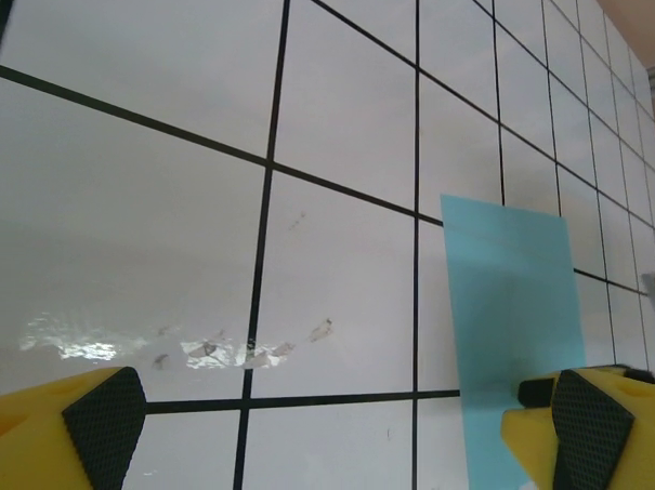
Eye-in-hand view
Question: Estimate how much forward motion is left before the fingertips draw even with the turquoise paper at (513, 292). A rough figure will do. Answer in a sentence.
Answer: Ignoring sideways offset, the turquoise paper at (513, 292) is ahead of the fingertips along the tool axis by 19 centimetres.

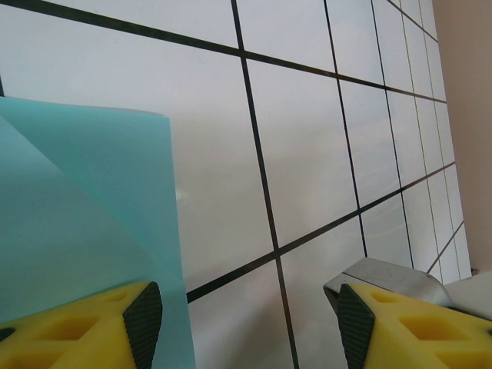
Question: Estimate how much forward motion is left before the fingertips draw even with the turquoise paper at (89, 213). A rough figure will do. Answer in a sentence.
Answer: Ignoring sideways offset, the turquoise paper at (89, 213) is ahead of the fingertips along the tool axis by 1 centimetre.

